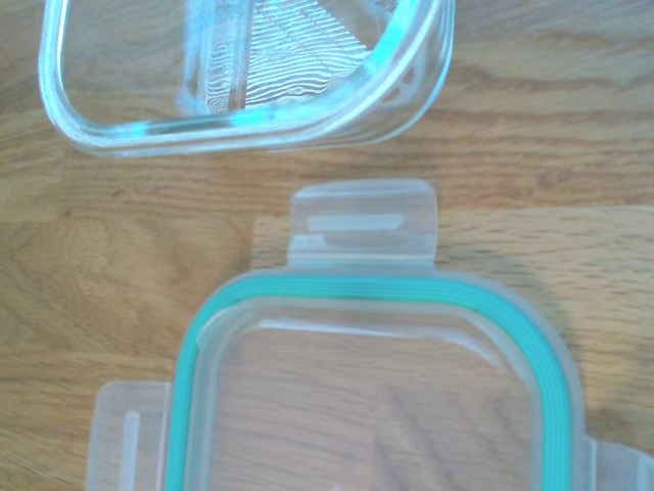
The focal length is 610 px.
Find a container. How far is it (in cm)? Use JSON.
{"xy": [144, 77], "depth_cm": 24.4}
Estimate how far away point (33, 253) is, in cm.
26.3
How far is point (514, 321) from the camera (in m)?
0.162
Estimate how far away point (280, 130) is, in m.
0.148
